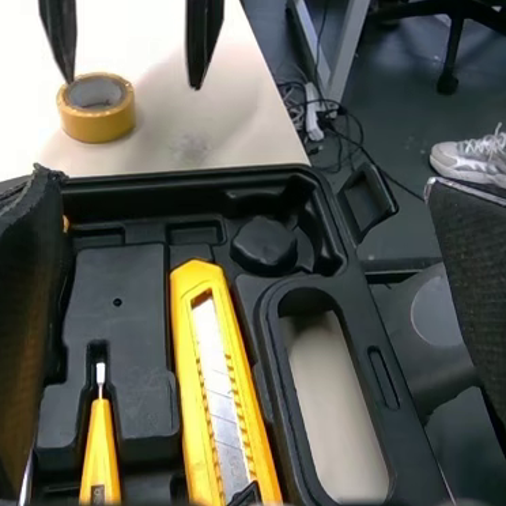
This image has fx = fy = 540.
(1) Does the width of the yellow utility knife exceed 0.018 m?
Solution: yep
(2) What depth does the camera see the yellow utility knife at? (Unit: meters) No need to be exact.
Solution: The camera is 0.22 m from the yellow utility knife.
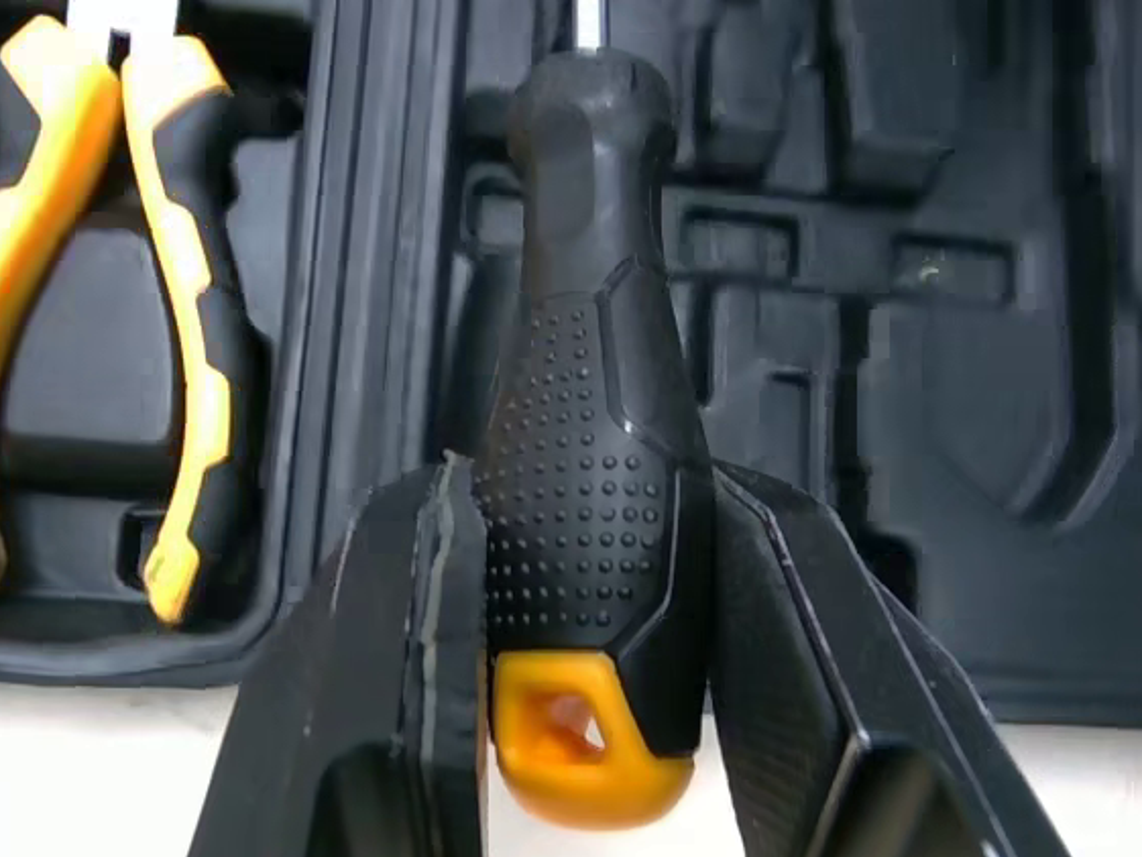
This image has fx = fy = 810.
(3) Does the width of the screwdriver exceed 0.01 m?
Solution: yep
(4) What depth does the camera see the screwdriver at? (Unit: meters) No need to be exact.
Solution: The camera is 0.08 m from the screwdriver.
